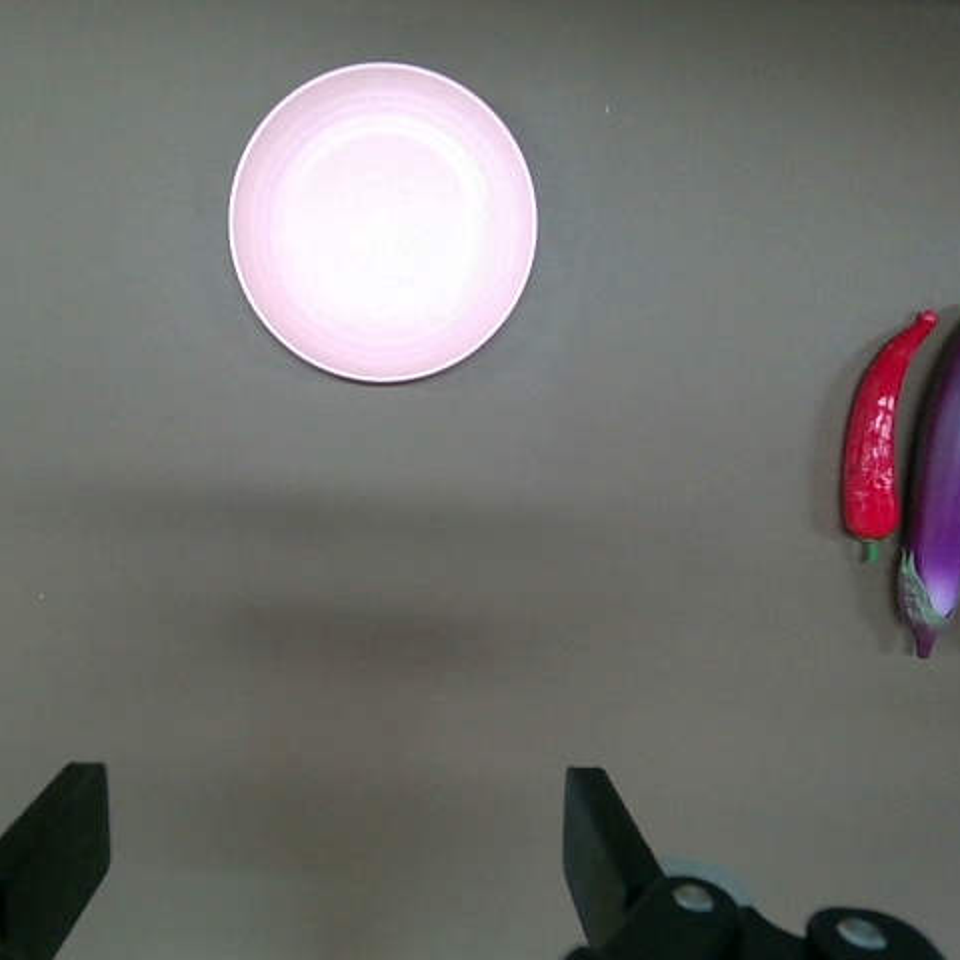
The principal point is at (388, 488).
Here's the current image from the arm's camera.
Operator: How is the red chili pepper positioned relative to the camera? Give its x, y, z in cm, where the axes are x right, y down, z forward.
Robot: (33.9, 1.4, 53.7)
